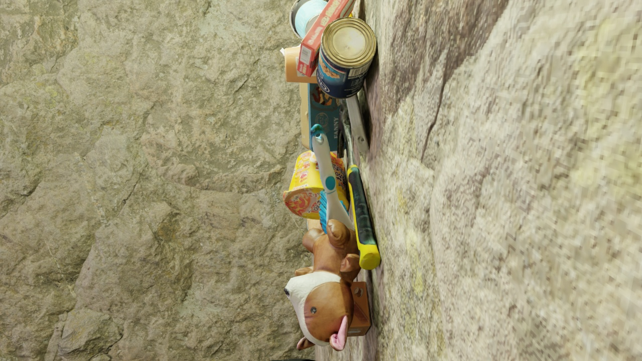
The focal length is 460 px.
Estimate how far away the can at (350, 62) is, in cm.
65.3
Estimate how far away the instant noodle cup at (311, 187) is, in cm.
100.2
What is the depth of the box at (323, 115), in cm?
92.5
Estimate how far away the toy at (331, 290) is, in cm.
71.7
